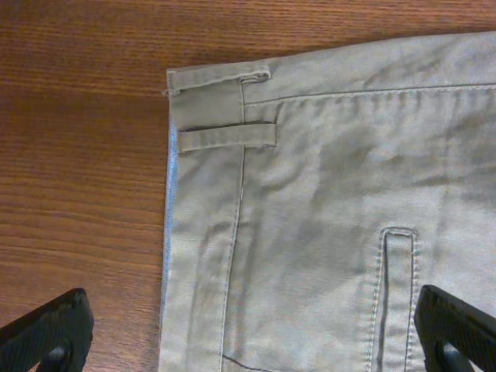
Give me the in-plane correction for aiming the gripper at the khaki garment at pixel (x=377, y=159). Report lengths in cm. 6.5 cm to the right, 0.6 cm up
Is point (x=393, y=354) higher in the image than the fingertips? no
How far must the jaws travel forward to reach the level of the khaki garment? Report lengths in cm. 9.7 cm
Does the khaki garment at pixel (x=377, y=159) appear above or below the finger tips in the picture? above
